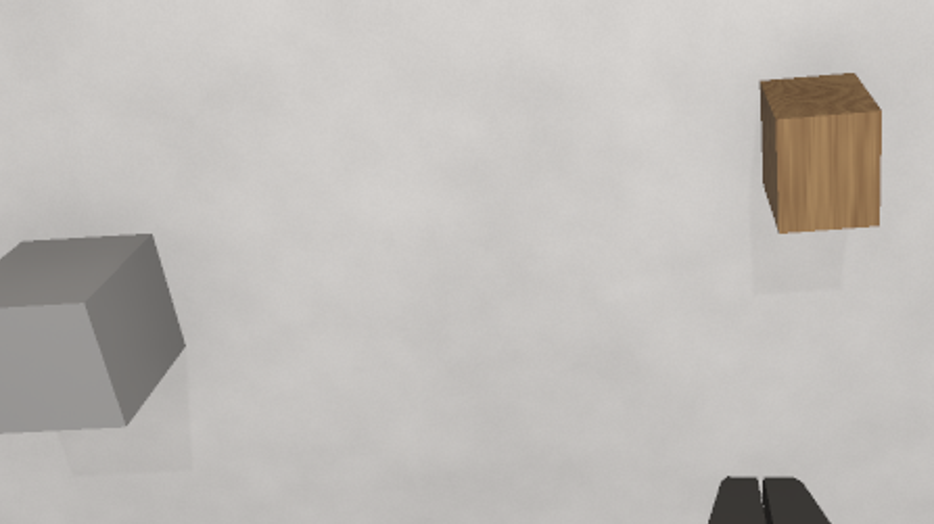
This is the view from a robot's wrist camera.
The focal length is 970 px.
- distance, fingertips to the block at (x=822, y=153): 14.3 cm
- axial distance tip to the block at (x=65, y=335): 12.6 cm
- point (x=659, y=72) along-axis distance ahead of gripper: 17.1 cm
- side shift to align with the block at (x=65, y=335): Left 17.3 cm
